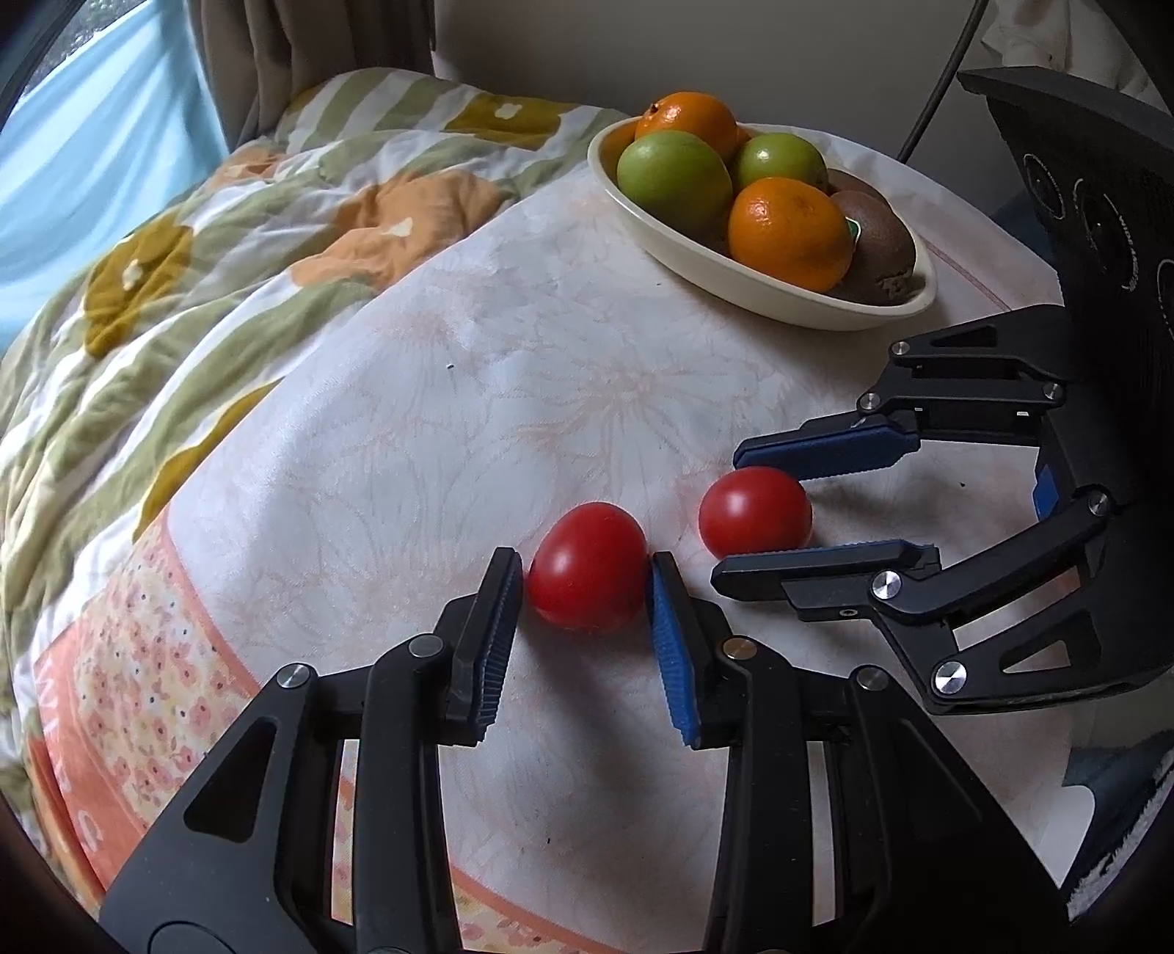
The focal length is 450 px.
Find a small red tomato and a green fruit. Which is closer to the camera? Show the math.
Small red tomato: pixel (588, 568), depth ≈ 10.1 cm
Green fruit: pixel (670, 173), depth ≈ 16.4 cm
Comparison: 10.1 < 16.4
Closer: small red tomato
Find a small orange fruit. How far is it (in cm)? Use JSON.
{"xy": [789, 233], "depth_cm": 15.1}
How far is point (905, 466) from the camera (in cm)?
15.3
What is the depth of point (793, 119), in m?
0.60
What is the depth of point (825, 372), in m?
0.17
